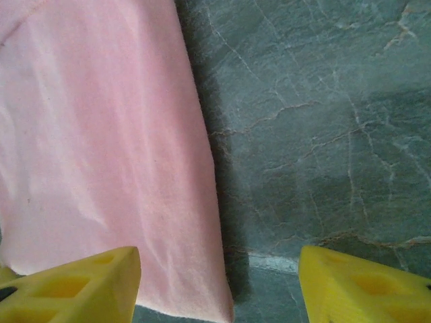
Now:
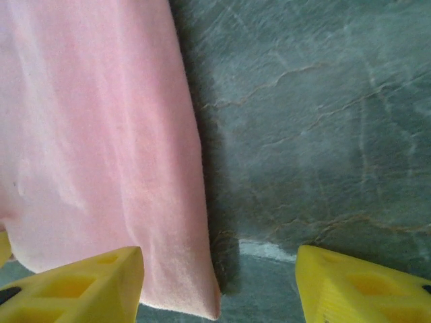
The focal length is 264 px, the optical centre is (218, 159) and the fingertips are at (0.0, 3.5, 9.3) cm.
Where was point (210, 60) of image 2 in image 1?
[217, 94]
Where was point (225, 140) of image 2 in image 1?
[231, 164]
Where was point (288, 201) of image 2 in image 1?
[287, 219]
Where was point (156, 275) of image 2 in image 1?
[174, 284]
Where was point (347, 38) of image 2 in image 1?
[336, 82]
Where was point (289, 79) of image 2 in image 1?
[287, 114]
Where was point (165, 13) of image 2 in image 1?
[181, 50]
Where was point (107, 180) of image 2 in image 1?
[125, 196]
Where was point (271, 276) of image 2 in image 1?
[273, 287]
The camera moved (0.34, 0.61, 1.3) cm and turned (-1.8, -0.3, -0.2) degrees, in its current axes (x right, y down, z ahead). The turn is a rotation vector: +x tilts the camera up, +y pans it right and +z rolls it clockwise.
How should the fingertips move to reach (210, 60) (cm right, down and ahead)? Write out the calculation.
Match in image 1: (217, 94)
Lens distortion: small
With the camera's turn undone = (217, 94) rotated by (1.8, 0.3, 0.2) degrees = (219, 85)
Parallax in y = 85 - 60 = 25 px
Pixels from centre = 85 - 159 = -74 px
Depth = (focal length × move down - pixels from centre × move ahead) / parallax = (264 × 0.61 - (-74) × 1.3) / 25 = (161.04 - (-96.2)) / 25 = 257.24 / 25 = 10.3 cm
Right of the camera = (x - centre x) × depth / focal length = (210 - 218) × 10.3 / 264 = -0.3 cm
Down from the camera = (y - centre y) × depth / focal length = (60 - 159) × 10.3 / 264 = -3.9 cm
From the fingertips = (right, down, depth) - fingertips = (-0.3, -3.9, 10.3) - (0.0, 3.5, 9.3) = (-0.3, -7.4, 1.0) cm
If I closed now, would that point be between the fingertips? no
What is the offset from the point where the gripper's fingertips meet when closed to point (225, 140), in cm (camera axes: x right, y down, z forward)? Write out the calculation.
Match in image 1: (231, 164)
Lens distortion: small
With the camera's turn undone = (231, 164) rotated by (1.8, 0.3, 0.2) degrees = (232, 156)
Parallax in y = 156 - 140 = 16 px
Pixels from centre = 156 - 159 = -3 px
Depth = (focal length × move down - pixels from centre × move ahead) / parallax = (264 × 0.61 - (-3) × 1.3) / 16 = (161.04 - (-3.9)) / 16 = 164.94 / 16 = 10.3 cm
Right of the camera = (x - centre x) × depth / focal length = (225 - 218) × 10.3 / 264 = 0.3 cm
Down from the camera = (y - centre y) × depth / focal length = (140 - 159) × 10.3 / 264 = -0.7 cm
From the fingertips = (right, down, depth) - fingertips = (0.3, -0.7, 10.3) - (0.0, 3.5, 9.3) = (0.3, -4.2, 1.0) cm
If I closed now, would that point be between the fingertips? no
